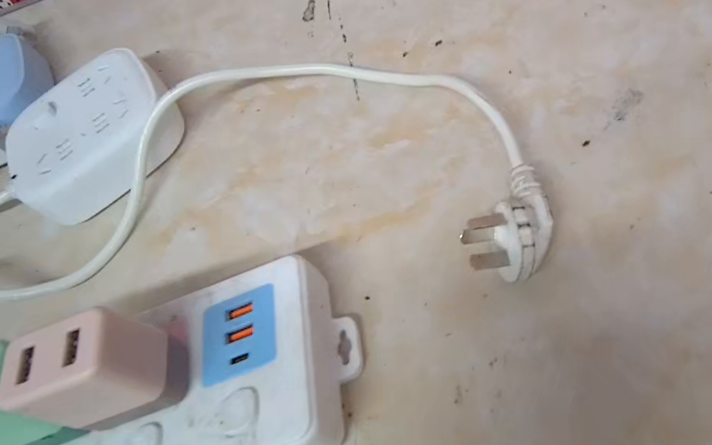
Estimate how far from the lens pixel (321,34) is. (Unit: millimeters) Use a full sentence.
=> In this image, the depth of pixel (321,34) is roughly 361 millimeters.
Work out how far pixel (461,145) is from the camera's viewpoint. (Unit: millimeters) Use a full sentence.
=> Relative to the camera, pixel (461,145) sits at a depth of 269 millimeters.
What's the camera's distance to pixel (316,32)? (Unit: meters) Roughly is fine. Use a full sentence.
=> Pixel (316,32) sits 0.36 meters from the camera.
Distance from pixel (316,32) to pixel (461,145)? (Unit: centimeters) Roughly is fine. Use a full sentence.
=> The 3D distance between pixel (461,145) and pixel (316,32) comes to 15 centimeters.
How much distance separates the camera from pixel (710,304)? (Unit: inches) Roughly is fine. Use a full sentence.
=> Pixel (710,304) is at a depth of 7 inches.
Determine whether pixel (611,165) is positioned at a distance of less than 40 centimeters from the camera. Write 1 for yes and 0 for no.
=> 1
